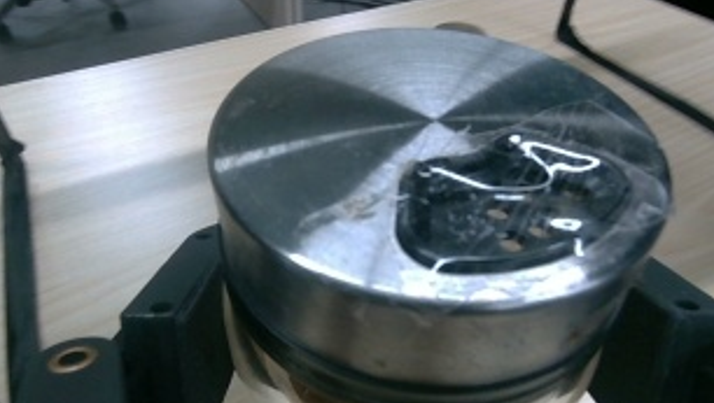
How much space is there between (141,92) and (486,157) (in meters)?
0.364

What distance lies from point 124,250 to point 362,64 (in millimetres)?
225

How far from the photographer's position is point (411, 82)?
0.069 meters

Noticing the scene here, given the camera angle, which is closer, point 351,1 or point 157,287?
point 157,287

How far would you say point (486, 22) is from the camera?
48.5 cm

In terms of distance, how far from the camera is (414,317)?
4.5 centimetres

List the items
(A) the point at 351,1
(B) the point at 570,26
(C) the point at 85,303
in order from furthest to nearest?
1. (A) the point at 351,1
2. (B) the point at 570,26
3. (C) the point at 85,303

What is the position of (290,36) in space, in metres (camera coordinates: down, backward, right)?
(-0.145, -0.448, -0.058)

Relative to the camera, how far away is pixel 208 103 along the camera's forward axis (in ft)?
1.185

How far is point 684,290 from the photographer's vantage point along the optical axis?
0.072m

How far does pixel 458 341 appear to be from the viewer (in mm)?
47

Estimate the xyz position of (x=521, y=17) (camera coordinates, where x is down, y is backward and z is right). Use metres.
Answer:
(-0.178, -0.494, 0.159)

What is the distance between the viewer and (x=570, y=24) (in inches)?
17.92

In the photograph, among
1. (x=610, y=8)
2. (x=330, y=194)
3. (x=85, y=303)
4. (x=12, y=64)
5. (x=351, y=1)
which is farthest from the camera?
(x=351, y=1)

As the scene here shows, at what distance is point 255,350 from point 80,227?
24.6 centimetres

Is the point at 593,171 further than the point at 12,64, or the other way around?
the point at 12,64

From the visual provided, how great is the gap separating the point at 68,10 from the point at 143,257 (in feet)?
6.573

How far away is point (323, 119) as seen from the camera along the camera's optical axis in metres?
0.062

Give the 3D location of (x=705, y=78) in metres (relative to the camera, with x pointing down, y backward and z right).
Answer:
(-0.102, -0.420, 0.288)

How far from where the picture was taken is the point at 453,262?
0.047 metres

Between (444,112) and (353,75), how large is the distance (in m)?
0.014

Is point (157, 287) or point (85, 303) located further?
point (85, 303)

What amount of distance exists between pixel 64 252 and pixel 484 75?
0.251 meters
